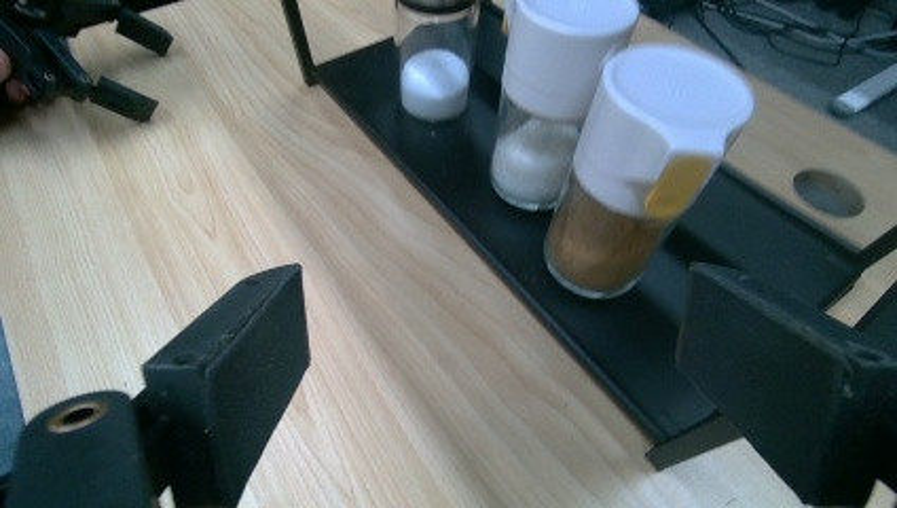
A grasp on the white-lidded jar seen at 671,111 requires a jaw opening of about 0.05 m.
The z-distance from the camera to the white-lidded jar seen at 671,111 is 0.17 m.
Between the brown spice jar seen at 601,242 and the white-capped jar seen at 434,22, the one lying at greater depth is the white-capped jar.
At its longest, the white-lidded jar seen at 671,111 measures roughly 0.13 m.
